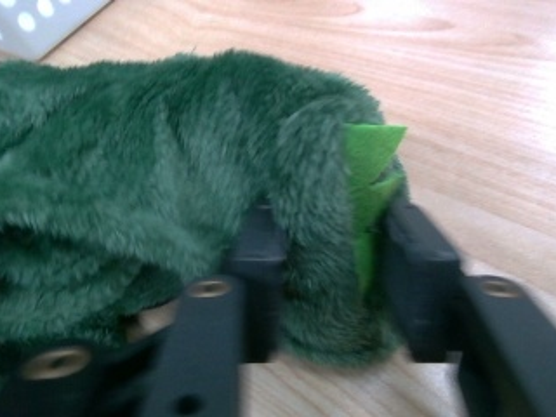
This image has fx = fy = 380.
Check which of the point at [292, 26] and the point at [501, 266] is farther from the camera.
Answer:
the point at [292, 26]
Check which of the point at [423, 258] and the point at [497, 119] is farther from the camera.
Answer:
the point at [497, 119]
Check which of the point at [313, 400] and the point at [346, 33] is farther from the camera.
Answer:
the point at [346, 33]
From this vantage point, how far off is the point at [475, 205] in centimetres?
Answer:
12.9 cm
